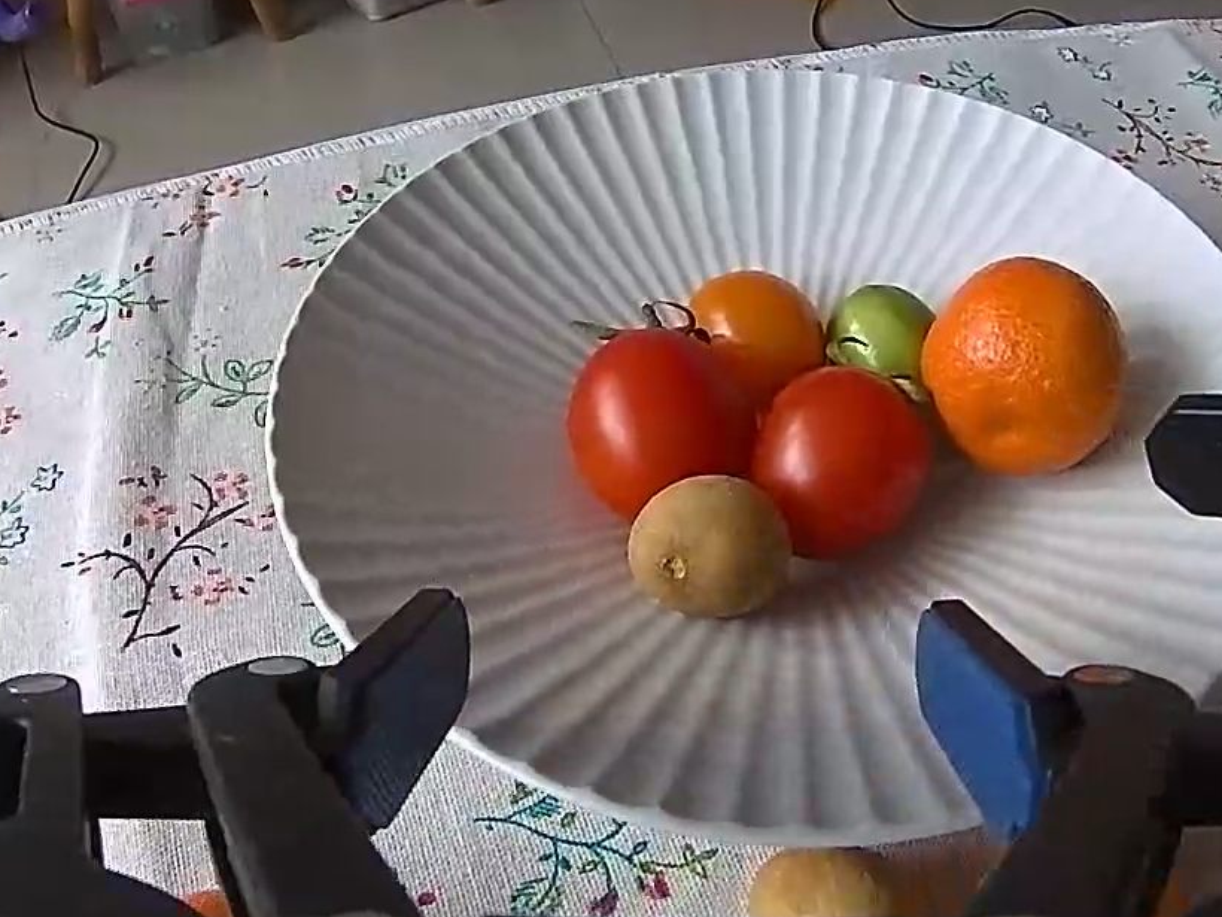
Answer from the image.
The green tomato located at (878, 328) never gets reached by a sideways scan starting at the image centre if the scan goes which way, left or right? Left
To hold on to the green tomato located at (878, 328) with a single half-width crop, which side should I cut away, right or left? Left
